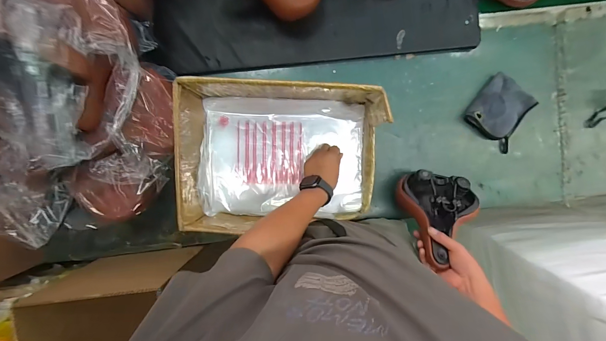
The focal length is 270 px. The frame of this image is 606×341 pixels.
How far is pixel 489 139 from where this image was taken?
0.75 m

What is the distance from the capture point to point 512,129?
0.74 meters

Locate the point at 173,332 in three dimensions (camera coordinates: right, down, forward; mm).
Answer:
(-108, 136, 227)

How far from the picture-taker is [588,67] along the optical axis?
2.450ft

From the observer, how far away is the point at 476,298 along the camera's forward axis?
1.658 ft

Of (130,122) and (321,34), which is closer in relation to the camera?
(130,122)

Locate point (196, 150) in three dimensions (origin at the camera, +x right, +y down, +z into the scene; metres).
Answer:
(-0.238, -0.045, 0.600)

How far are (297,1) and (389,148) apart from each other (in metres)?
0.44

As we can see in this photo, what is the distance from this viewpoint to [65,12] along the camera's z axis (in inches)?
17.49

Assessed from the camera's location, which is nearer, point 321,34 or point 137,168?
point 137,168

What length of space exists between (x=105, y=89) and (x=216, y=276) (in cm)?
45.9

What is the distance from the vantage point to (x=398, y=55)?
73.0cm

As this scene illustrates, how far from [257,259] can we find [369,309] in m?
0.18

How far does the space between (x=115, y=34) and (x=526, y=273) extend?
121.7 centimetres

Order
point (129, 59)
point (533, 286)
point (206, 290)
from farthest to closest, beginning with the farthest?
point (533, 286), point (129, 59), point (206, 290)

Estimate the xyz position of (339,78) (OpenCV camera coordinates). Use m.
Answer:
(0.100, -0.252, 0.738)

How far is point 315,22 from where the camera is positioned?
0.70 m

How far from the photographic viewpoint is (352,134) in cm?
68.6

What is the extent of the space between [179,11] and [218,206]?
1.651 ft

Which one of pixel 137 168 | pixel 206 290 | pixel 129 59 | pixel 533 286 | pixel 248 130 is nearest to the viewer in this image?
pixel 206 290

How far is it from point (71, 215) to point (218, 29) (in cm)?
57.4

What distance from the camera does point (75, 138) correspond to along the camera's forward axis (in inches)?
19.15

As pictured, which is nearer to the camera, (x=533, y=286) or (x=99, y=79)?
(x=99, y=79)
